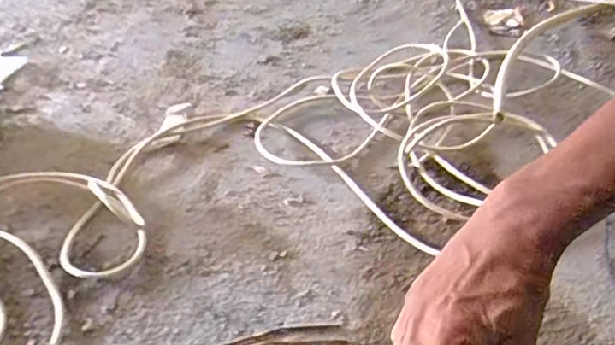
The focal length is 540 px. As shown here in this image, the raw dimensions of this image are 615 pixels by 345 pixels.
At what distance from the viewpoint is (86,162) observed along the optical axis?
43.65 inches

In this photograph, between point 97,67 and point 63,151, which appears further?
point 97,67

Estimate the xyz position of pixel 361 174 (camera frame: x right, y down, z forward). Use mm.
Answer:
(99, 4, 957)

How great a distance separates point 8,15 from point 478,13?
1.185 m

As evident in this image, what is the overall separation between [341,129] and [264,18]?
0.479 m

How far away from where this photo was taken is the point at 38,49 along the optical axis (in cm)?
140.7

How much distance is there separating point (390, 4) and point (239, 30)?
1.241 ft

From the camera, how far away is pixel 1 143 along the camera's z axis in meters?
1.154

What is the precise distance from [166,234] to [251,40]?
57.9 centimetres

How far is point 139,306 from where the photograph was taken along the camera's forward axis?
84.2 centimetres

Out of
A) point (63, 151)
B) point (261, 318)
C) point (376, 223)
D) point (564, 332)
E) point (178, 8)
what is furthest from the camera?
point (178, 8)

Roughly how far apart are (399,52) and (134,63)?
594 millimetres

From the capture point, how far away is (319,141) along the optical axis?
3.499 feet

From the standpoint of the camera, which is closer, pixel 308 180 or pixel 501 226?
pixel 501 226

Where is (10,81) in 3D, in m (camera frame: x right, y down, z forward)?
(-0.616, -0.197, 1.316)

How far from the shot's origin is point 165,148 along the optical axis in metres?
1.089

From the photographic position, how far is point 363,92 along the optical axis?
1103mm

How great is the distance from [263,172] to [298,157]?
0.066 meters

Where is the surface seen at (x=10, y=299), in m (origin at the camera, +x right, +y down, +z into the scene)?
(-0.413, 0.182, 0.887)

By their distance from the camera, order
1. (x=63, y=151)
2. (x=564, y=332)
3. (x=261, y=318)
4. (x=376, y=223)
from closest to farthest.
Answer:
(x=564, y=332), (x=261, y=318), (x=376, y=223), (x=63, y=151)

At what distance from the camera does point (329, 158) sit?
0.992 metres

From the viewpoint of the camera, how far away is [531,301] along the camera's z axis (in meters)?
0.296
